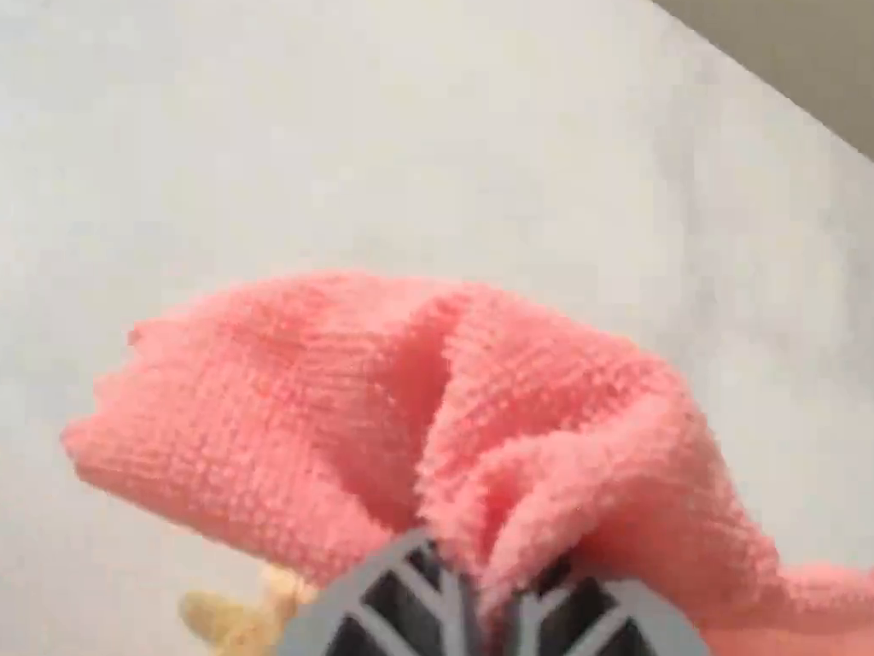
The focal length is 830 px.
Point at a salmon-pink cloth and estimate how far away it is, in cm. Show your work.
Position in the image: (307, 419)
Opposite edges: (476, 585), (547, 309)
Size in the image = sqrt((547 - 476)^2 + (585 - 309)^2) = 285 px
Physical size: about 3.9 cm
Distance = focal length * physical size / size in the image = 830 * 3.9 / 285 = 11.4 cm
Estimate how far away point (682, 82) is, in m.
0.592
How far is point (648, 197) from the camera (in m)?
0.432
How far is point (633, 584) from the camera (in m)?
0.097
